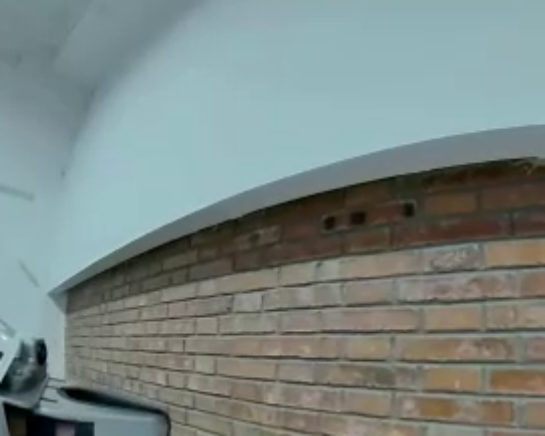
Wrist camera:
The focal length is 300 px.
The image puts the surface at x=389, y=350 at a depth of 19.9 in.
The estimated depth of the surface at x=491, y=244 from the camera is 17.6 in.
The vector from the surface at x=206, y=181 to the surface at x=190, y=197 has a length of 2.8 in.
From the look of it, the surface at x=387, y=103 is 21.4 in from the camera.
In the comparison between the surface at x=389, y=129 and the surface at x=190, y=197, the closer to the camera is the surface at x=389, y=129.
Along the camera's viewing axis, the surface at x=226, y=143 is 33.1 in out.
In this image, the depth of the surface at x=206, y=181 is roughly 33.4 in.
